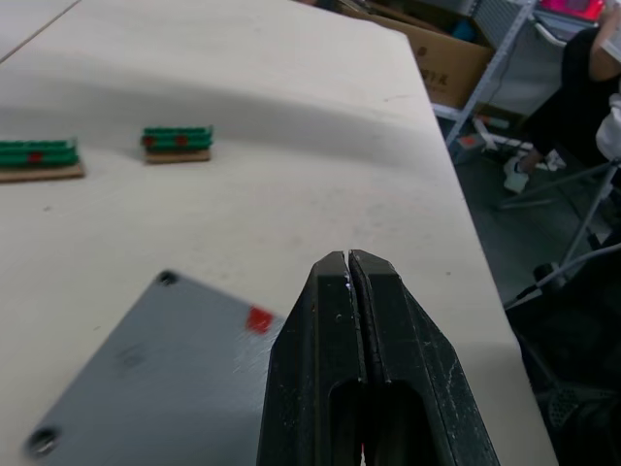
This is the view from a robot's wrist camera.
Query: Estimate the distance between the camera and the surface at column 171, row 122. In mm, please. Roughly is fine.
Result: The camera is 299 millimetres from the surface at column 171, row 122.
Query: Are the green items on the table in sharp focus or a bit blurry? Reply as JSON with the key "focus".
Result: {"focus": "a bit blurry"}
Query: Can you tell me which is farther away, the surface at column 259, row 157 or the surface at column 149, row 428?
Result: Probably the surface at column 259, row 157.
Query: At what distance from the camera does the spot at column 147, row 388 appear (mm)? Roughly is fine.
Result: Close to 119 millimetres.
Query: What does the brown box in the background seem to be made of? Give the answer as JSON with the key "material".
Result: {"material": "cardboard"}
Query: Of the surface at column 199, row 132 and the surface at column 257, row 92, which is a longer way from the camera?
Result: The farther one is the surface at column 257, row 92.
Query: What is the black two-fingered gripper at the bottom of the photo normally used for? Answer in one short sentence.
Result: It is used for grasping and holding objects.
